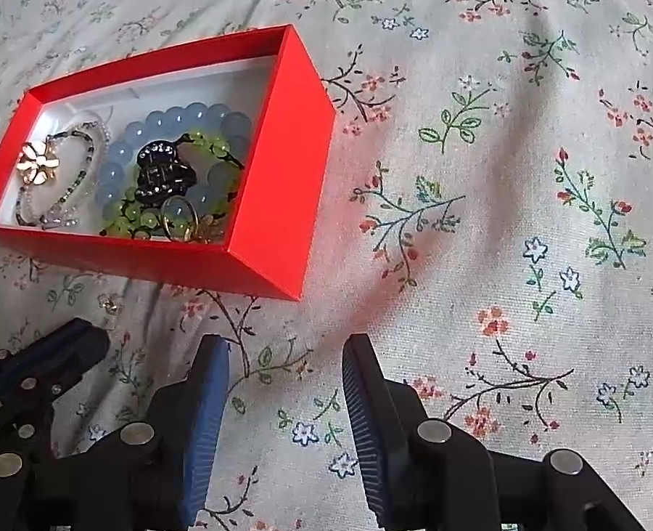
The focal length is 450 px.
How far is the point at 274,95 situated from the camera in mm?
141

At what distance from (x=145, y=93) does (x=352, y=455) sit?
18.2 cm

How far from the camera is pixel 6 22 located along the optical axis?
42.6 cm

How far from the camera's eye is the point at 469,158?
0.578 feet

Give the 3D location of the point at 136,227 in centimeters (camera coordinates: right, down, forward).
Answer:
(-6.9, -1.3, 15.2)

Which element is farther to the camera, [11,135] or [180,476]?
[11,135]

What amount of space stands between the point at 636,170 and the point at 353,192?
125mm

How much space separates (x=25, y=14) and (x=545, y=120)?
596 mm

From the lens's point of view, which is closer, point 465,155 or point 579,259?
point 579,259

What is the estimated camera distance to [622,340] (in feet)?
0.45

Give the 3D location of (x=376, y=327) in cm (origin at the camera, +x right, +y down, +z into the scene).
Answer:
(1.8, 2.2, 15.7)

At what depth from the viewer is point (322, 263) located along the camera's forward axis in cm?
17.8

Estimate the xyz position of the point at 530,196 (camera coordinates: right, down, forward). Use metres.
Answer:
(0.079, -0.025, 0.158)

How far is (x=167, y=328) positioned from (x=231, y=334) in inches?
1.34

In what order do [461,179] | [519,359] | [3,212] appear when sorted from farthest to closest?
[3,212] → [461,179] → [519,359]

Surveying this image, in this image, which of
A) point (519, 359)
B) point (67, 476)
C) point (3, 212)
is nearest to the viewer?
point (67, 476)

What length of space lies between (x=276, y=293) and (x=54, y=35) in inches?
15.33

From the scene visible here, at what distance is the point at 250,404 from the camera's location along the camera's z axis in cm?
15.9

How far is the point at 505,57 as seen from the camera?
0.19m

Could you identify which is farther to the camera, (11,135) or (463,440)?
(11,135)

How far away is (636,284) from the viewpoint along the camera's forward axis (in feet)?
0.46

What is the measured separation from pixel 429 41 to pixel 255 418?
0.628 feet

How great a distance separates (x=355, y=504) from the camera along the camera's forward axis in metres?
0.14
